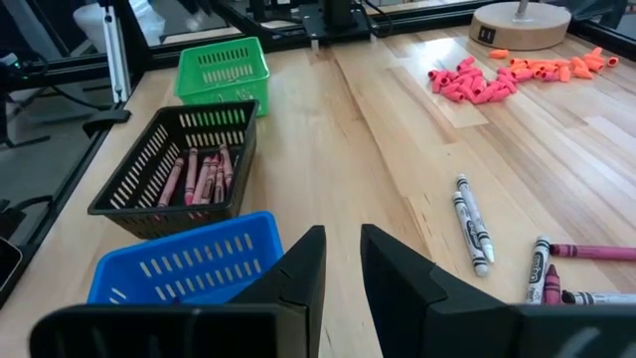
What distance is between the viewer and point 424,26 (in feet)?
1.947

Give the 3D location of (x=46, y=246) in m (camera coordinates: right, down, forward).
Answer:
(-0.243, 0.059, 0.288)

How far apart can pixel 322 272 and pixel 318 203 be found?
0.726 ft

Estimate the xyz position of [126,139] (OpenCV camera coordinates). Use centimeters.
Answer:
(-24.2, -5.3, 41.2)

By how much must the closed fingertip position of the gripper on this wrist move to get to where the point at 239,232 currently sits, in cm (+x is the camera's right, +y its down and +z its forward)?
(-6.2, 1.6, 10.8)

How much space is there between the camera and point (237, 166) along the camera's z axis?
0.872 feet

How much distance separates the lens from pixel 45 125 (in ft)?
6.832

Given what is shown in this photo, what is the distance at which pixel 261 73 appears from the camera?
44.8cm

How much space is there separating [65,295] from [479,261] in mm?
316

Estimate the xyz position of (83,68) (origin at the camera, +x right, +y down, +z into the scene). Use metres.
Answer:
(-0.419, -0.204, 0.579)

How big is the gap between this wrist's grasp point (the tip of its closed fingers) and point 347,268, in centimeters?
14.4

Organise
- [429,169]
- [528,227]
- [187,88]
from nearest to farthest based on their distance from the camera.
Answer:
[528,227] < [429,169] < [187,88]

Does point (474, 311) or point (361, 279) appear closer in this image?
point (474, 311)

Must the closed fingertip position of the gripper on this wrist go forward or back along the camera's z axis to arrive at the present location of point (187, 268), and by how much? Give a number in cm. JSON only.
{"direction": "forward", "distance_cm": 11.1}

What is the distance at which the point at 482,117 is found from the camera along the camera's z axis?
1.231 feet

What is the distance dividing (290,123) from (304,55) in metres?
0.218

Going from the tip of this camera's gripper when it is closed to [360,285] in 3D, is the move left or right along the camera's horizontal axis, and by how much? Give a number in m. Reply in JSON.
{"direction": "right", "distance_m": 0.022}

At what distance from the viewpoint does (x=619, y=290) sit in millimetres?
213

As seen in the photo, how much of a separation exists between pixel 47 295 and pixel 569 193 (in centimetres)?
44.0

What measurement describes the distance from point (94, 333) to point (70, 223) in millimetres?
344

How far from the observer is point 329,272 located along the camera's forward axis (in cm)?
24.3

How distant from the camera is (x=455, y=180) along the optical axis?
0.994 feet

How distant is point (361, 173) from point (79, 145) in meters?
2.179

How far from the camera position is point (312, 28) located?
1.909ft

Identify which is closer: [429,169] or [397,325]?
[397,325]

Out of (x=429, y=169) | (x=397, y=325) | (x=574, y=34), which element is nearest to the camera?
(x=397, y=325)

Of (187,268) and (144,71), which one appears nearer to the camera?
(187,268)
